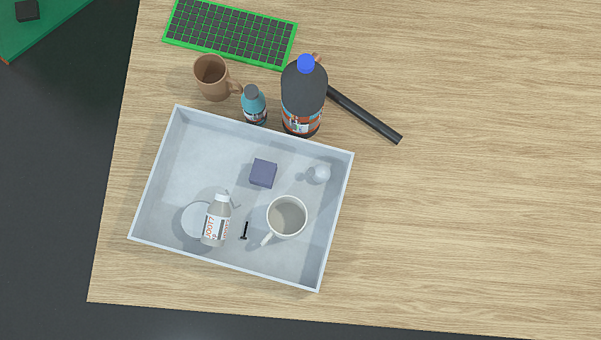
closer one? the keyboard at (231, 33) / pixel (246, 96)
The closer one is pixel (246, 96).
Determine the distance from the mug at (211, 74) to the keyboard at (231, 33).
About 108 mm.
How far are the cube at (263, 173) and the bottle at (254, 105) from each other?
Somewhere around 146 mm.
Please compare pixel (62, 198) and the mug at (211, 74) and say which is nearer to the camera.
The mug at (211, 74), by the look of it.
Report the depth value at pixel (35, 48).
1843 mm or so.
